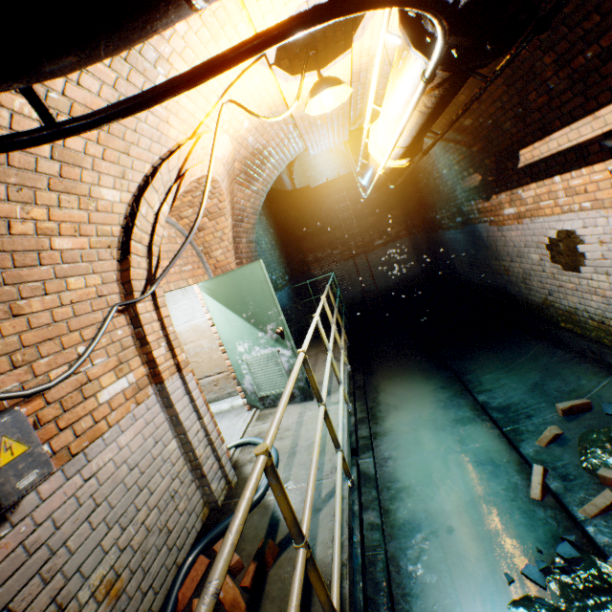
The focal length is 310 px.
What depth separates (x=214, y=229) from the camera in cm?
451

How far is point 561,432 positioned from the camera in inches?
128

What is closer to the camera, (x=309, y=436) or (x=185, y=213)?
(x=309, y=436)

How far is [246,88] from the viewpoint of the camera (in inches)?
125

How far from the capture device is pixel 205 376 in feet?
16.8

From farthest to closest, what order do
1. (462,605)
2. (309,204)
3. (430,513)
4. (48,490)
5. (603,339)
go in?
(309,204)
(603,339)
(430,513)
(462,605)
(48,490)

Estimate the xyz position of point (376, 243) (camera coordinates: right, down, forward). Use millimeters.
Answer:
(2414, -2151, 10508)

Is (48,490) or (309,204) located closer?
(48,490)

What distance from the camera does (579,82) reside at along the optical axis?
2.66m

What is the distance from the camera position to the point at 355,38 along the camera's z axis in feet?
10.3

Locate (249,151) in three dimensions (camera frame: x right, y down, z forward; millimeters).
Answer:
(-802, -2176, 4312)

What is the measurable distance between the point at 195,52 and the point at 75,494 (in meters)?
3.21

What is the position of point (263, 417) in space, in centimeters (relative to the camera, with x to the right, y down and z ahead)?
(-62, 161, 443)

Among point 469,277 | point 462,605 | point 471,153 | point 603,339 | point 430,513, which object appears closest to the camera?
point 462,605

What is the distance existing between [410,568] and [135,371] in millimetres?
3021

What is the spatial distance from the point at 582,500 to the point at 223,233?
4.97 m

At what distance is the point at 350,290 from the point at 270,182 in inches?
229

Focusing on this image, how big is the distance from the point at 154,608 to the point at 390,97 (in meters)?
3.96

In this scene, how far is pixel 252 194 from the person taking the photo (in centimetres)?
545

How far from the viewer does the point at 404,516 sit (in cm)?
329

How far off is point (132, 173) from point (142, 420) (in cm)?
204

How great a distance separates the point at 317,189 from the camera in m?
10.4
